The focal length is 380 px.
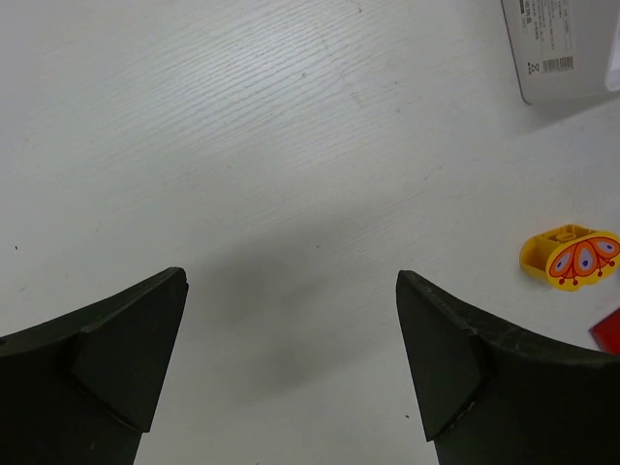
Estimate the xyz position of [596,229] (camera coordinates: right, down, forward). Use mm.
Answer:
(246, -6, 315)

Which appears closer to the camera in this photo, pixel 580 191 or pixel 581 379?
pixel 581 379

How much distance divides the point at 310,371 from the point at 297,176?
15.8cm

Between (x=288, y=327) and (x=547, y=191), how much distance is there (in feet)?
0.774

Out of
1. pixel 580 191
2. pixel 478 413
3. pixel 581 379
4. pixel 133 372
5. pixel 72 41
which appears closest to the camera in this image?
pixel 581 379

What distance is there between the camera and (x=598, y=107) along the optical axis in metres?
0.294

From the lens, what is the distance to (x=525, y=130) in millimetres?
292

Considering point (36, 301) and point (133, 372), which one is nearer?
point (133, 372)

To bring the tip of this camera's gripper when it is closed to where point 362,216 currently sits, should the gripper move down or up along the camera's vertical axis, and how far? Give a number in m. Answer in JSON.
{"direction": "up", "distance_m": 0.032}

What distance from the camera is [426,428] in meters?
0.113

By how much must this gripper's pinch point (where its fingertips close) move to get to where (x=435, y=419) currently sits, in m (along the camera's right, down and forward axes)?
(0.042, 0.035, -0.044)

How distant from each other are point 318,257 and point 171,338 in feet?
0.549

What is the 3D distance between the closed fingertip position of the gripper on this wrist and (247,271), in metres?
0.145

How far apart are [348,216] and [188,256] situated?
0.123 metres

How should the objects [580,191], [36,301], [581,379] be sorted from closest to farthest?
1. [581,379]
2. [36,301]
3. [580,191]

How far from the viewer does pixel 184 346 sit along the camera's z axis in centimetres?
29.6

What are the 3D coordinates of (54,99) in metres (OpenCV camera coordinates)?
(-0.166, -0.092, 0.252)

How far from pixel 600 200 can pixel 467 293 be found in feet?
0.438

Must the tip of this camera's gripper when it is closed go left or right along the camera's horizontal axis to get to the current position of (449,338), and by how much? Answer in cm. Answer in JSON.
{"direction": "right", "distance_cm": 4.2}

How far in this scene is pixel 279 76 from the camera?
264 millimetres

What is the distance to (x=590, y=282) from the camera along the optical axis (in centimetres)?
29.0

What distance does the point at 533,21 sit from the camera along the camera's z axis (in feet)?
0.806

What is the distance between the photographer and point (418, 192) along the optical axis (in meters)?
0.292

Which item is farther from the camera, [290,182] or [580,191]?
[580,191]

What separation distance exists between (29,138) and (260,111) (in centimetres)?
15.7

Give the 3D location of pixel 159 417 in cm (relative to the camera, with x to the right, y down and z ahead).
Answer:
(-11.6, 14.7, 30.6)

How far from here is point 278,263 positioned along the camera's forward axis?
291mm
